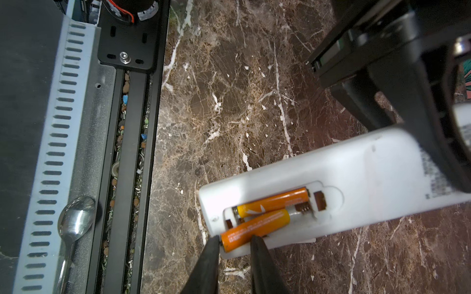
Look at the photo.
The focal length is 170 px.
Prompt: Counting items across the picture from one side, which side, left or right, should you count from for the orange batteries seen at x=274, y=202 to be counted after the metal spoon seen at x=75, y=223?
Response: Left

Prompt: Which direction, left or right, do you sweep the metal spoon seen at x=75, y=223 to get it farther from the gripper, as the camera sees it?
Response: Left

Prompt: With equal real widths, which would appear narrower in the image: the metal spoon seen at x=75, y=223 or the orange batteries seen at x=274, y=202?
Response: The metal spoon

